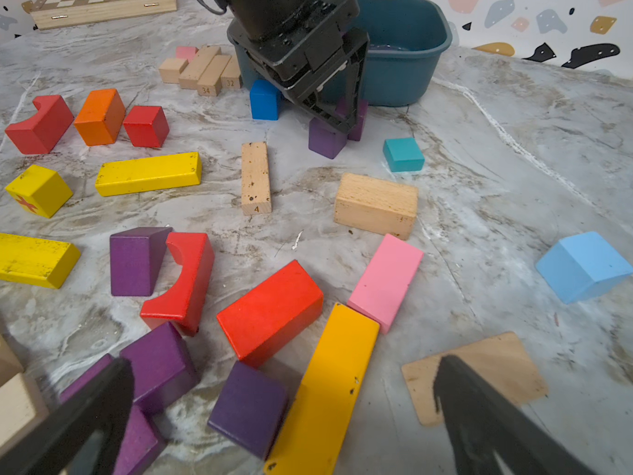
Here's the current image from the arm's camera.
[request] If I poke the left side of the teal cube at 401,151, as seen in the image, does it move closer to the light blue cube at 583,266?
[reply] yes
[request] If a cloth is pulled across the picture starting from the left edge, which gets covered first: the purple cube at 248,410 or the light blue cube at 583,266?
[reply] the purple cube
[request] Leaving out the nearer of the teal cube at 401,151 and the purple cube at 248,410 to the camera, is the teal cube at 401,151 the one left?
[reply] yes
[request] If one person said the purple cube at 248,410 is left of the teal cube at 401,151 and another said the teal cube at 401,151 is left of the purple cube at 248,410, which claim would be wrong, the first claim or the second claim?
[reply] the second claim
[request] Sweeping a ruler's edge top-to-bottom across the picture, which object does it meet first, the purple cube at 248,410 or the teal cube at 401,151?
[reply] the teal cube
